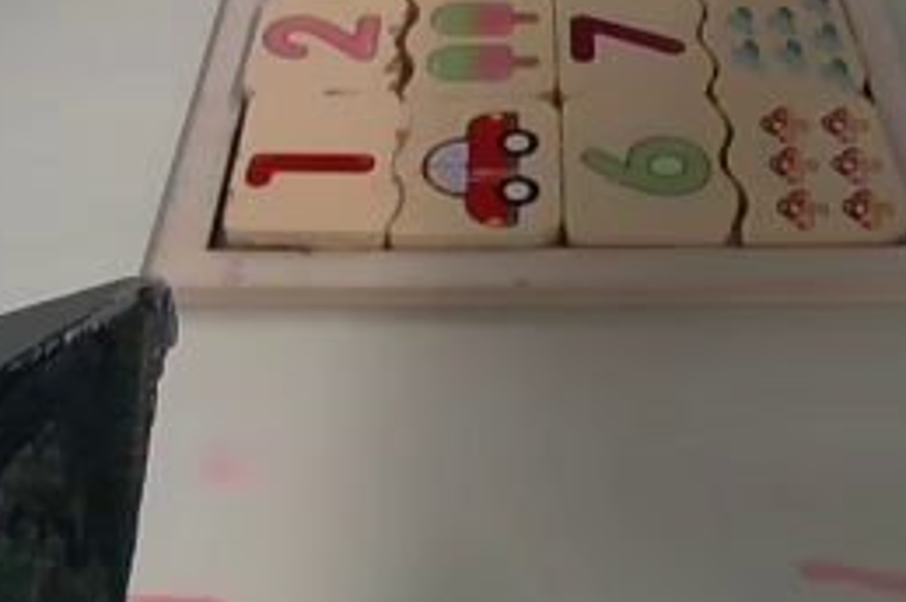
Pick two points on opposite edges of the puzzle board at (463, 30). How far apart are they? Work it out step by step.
True size ~ 13.5 cm
Edge pixels: (215, 34), (890, 24)
Size in the image = sqrt((890 - 215)**2 + (34 - 24)**2) = 675 px
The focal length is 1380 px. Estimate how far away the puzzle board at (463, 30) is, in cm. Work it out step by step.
Depth = focal length * true size / size in the image = 1380 * 13.5 / 675 = 27.6 cm
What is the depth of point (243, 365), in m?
0.212
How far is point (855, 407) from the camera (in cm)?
20.5
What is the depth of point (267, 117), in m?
0.252
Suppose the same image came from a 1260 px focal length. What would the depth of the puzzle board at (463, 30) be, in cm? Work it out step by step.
Depth = focal length * true size / size in the image = 1260 * 13.5 / 675 = 25.2 cm
